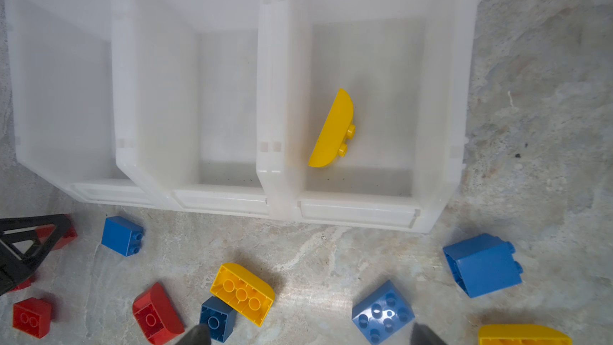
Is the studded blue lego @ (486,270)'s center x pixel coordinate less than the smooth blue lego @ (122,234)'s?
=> no
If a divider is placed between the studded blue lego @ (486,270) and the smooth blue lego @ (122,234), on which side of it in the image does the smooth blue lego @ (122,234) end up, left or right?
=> left
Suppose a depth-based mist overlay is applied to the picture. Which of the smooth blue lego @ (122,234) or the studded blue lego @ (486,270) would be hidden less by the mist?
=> the studded blue lego
